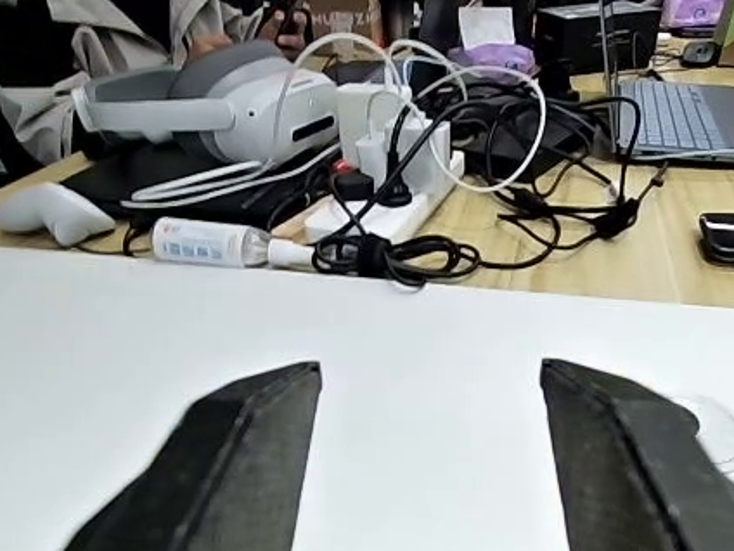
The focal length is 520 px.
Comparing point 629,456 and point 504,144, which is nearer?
point 629,456

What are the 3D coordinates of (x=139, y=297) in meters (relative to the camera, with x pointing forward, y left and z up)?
(0.455, 0.183, -0.020)

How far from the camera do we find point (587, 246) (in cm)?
47.3

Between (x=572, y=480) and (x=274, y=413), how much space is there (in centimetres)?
4.9

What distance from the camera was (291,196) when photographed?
1.876 feet

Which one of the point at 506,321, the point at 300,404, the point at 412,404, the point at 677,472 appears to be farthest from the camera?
the point at 506,321

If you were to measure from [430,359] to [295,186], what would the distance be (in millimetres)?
305

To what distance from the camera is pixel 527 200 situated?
53.3cm

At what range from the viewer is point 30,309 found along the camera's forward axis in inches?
17.98

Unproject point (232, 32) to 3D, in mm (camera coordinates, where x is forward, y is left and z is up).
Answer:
(1272, 285, 523)

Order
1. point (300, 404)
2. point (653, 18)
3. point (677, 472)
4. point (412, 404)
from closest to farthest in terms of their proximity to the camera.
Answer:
point (677, 472)
point (300, 404)
point (412, 404)
point (653, 18)

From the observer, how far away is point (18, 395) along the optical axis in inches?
14.38

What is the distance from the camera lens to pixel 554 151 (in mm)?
627

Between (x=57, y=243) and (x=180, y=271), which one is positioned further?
(x=57, y=243)

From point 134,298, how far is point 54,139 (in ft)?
2.210

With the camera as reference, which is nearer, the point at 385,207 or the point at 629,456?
the point at 629,456

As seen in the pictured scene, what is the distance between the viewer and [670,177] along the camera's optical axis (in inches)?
22.96

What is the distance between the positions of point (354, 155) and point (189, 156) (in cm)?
20.8

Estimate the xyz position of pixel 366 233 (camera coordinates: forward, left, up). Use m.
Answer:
(0.466, 0.000, 0.036)

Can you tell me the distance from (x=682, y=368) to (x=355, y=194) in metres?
0.332

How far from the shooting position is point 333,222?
0.498 metres

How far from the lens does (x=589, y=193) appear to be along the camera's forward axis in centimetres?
56.4

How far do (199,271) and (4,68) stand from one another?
2.505ft
